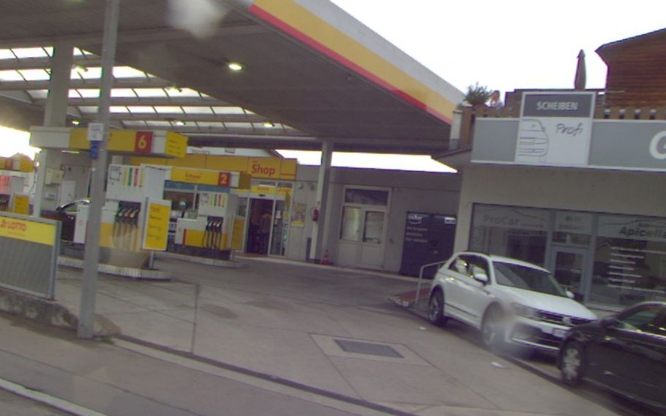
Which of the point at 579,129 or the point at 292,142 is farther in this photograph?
the point at 292,142

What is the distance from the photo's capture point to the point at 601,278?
1823 cm

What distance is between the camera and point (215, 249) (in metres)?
22.2

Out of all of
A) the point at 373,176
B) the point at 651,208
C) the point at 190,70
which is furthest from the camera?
the point at 373,176

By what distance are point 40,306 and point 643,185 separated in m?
12.4

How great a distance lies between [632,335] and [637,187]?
311 inches

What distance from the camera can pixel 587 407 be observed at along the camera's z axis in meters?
8.57

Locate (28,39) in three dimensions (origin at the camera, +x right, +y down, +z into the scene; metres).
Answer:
(-7.10, -3.77, 17.07)

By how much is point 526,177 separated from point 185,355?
10.9m

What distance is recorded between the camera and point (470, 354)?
455 inches

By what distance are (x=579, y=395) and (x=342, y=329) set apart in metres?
4.21

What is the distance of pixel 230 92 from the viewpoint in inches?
808

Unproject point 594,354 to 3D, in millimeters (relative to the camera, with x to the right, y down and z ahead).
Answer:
(3439, 1862, 9314)

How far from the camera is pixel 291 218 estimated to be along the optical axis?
2778 centimetres

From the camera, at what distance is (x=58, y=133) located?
1606 centimetres

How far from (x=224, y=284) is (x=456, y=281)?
523 cm

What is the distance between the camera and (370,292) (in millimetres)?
20173

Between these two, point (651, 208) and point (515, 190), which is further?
point (515, 190)

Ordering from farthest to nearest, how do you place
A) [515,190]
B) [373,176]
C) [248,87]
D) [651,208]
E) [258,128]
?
[258,128], [373,176], [248,87], [515,190], [651,208]

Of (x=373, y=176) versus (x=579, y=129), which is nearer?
(x=579, y=129)

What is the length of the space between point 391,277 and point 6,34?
43.5 ft

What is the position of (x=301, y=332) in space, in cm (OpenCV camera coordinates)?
(-49, 190, 1133)

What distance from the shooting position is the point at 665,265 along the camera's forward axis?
68.0 feet
